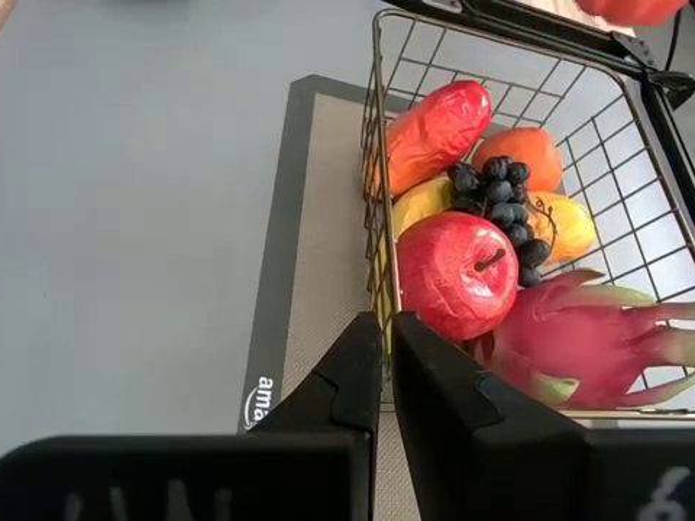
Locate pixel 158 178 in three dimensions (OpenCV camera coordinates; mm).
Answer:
(-144, -63, 359)

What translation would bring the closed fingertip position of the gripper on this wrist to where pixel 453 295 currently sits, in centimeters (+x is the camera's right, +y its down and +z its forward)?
(4.9, 0.2, 15.5)

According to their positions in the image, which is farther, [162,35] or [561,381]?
[162,35]

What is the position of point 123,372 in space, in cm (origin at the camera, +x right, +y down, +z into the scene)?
(-13.8, 6.9, 28.9)

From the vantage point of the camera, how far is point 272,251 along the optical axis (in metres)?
0.358

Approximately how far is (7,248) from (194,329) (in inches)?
5.17

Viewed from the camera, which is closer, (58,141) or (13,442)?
(13,442)

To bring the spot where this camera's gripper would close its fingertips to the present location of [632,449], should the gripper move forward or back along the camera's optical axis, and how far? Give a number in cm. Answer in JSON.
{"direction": "back", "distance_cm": 7.5}

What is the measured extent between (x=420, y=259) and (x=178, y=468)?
0.798ft

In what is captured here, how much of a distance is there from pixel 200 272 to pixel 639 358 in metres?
0.282

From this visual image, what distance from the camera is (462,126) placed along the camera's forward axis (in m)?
0.355

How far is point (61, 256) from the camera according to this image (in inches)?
12.25

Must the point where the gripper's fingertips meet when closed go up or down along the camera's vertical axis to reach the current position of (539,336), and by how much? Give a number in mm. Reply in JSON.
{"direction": "down", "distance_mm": 29}

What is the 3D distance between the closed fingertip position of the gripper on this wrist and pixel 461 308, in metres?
0.165

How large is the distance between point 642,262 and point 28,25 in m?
0.606

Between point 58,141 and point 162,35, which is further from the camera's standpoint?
point 162,35

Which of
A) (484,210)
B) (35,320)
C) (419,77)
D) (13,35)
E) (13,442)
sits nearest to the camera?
(13,442)

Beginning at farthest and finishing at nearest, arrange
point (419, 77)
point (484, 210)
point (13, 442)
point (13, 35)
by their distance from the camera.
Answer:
1. point (419, 77)
2. point (13, 35)
3. point (484, 210)
4. point (13, 442)

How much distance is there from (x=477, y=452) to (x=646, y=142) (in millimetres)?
383

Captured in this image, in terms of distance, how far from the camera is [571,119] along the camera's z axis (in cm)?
55.3

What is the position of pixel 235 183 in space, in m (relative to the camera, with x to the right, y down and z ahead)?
(-0.090, -0.062, 0.377)

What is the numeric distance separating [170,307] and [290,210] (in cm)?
12.1

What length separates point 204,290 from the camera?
32.9 cm

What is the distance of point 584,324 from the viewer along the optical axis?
27.8 cm

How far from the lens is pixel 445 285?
0.264 meters

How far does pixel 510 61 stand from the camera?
0.574 m

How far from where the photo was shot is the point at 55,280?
0.303 metres
